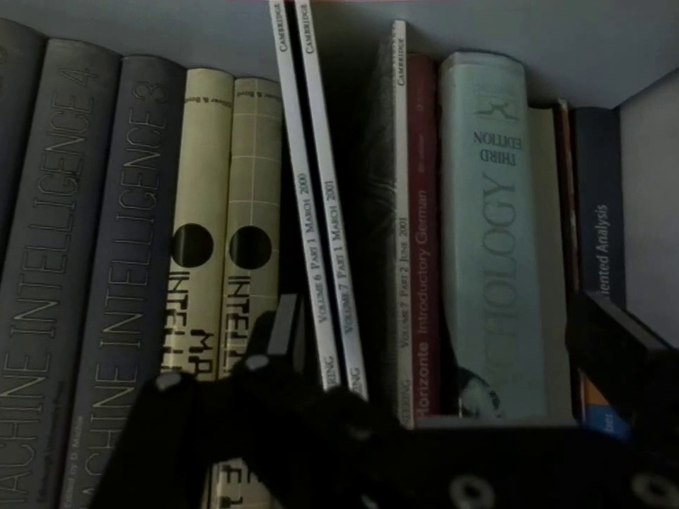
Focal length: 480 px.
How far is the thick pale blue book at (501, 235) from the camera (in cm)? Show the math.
Actual span ≈ 4.3 cm
Opposite edges: (442, 241), (535, 233)
Span in the image = √((535 − 442)² + (241 − 233)²) = 93 px
Depth = focal length × actual span / span in the image = 480 × 4.3 / 93 = 22.2 cm
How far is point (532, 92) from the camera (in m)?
0.262
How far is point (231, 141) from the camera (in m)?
0.271
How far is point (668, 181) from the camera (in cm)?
23.7
